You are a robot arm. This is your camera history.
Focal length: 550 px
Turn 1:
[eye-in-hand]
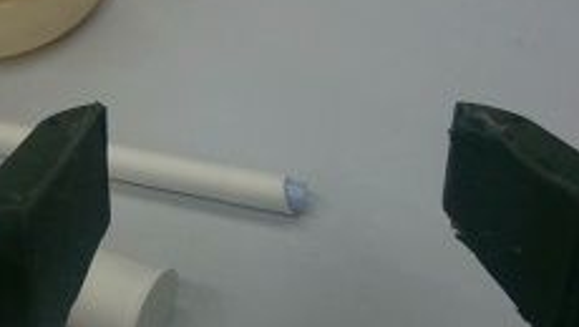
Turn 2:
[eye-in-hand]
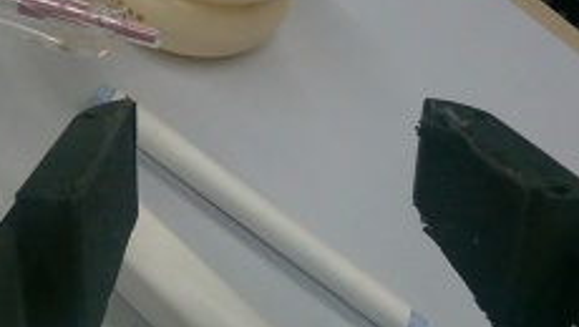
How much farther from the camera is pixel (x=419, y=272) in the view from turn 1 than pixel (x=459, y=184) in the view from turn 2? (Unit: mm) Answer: 89 millimeters
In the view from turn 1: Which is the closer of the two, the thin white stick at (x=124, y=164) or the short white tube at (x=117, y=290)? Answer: The short white tube
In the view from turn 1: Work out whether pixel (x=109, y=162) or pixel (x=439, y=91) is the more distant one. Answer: Pixel (x=439, y=91)
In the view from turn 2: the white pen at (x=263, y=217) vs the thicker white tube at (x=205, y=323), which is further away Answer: The white pen
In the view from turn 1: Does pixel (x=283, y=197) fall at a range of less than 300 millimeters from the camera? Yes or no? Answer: Yes
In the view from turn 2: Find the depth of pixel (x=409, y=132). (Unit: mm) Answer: 276 millimeters
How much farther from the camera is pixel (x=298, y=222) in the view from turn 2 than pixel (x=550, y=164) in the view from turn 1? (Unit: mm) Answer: 125 millimeters
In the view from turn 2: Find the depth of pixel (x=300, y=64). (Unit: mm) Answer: 271 millimeters
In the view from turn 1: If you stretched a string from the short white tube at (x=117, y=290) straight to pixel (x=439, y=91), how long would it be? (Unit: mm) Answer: 147 millimeters
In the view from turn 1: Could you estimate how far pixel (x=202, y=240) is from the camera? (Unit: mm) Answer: 185 millimeters
